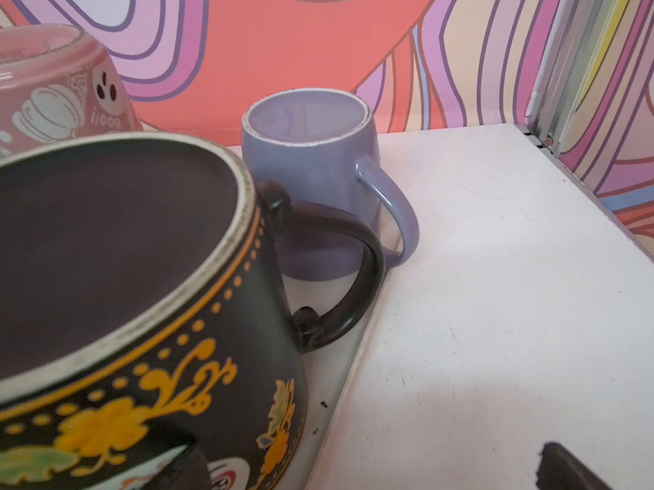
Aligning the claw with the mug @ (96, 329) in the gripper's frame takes 0.053 m to the left and 0.046 m up.
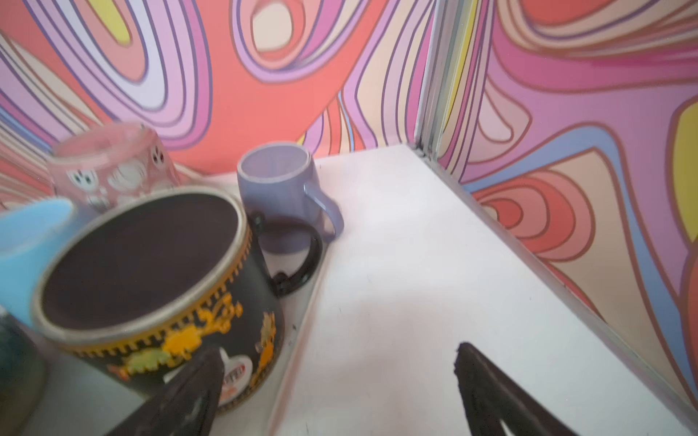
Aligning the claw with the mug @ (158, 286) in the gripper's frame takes 0.080 m to the left and 0.009 m up.
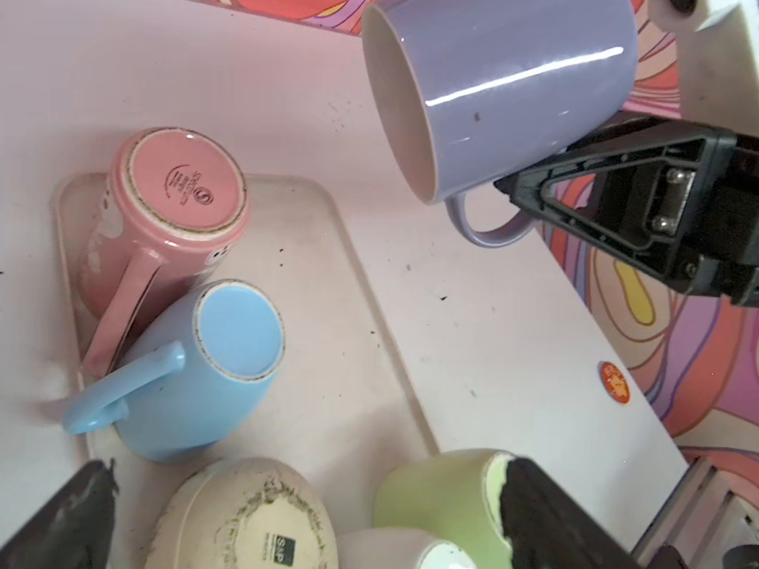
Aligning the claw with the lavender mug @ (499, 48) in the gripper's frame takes 0.073 m to the right and 0.059 m up.
